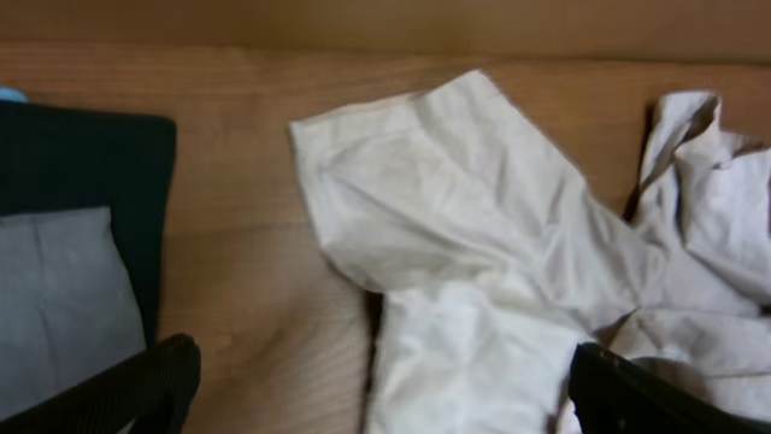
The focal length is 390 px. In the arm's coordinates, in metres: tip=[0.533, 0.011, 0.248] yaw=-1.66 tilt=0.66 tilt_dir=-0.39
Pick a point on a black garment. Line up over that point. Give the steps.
Black garment: at (84, 158)
Going straight down, the gripper lands at: (319, 305)
Error right in the picture ≈ -0.181 m
Error up in the picture ≈ 0.109 m
Picture right, in the arm's axes = (cos(yaw), sin(yaw)) = (cos(-1.66), sin(-1.66)) = (-0.089, -0.996)
Picture up, in the arm's axes = (-sin(yaw), cos(yaw)) = (0.996, -0.089)
Move = error right × picture right + error up × picture up = -0.181 × (-0.089, -0.996) + 0.109 × (0.996, -0.089) = (0.125, 0.171) m
New position = tip + move = (0.533, 0.011) + (0.125, 0.171) = (0.658, 0.182) m
Length of the move = √(0.125² + 0.171²) = 0.212 m
Lined up before moving (within 0.02 m)? 0.212 ≥ 0.02, so no
